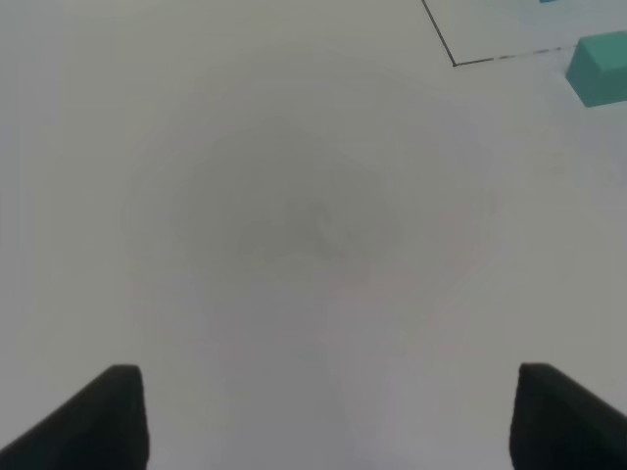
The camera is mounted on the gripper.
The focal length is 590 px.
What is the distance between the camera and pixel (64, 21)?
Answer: Maybe 58.3 cm.
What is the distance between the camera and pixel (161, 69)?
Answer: Maybe 53.5 cm.
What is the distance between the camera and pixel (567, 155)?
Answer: Maybe 45.3 cm.
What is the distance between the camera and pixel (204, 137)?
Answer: Maybe 48.4 cm.
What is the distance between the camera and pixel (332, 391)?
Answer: Maybe 35.7 cm.
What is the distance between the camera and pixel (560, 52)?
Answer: Maybe 51.9 cm.
